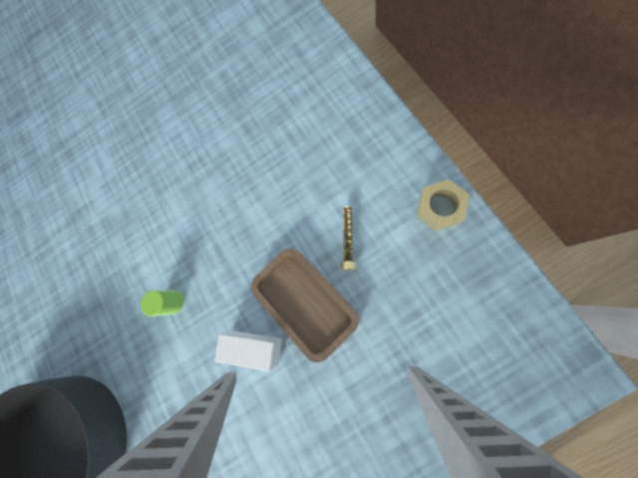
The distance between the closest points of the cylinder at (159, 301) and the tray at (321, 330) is 6.7 centimeters.
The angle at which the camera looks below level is 76 degrees.
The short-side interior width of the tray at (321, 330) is 3.9 centimeters.
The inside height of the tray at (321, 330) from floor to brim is 0.8 centimeters.
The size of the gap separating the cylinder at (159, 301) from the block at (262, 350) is 5.0 centimeters.
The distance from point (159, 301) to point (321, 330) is 12.8 centimeters.
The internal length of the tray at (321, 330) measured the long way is 7.3 centimeters.
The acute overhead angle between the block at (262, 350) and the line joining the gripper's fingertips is 8 degrees.
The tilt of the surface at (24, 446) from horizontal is 0 degrees.
